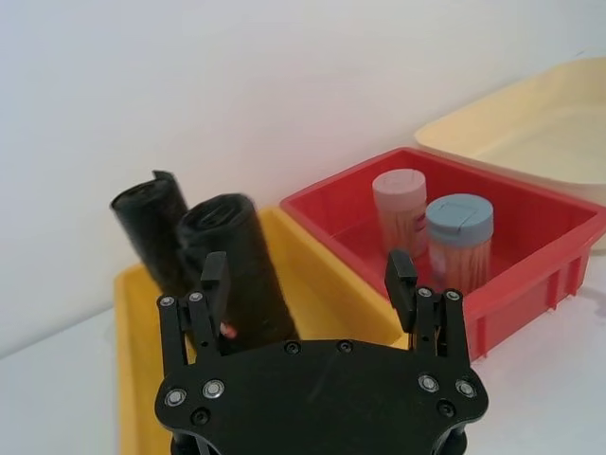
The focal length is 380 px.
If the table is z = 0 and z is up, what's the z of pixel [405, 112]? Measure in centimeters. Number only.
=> 7.7
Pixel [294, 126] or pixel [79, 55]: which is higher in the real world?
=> pixel [79, 55]
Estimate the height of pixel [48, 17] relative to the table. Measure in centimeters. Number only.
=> 29.2
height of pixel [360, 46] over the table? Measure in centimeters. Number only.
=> 18.2
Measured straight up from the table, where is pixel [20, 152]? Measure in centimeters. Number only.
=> 19.4
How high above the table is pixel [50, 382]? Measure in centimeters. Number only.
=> 0.0
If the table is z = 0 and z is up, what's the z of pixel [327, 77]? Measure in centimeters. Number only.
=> 16.0
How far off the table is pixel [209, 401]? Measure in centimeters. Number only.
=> 17.9
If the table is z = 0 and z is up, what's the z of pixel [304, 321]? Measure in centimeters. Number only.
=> 0.0
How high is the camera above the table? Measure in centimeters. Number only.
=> 25.0
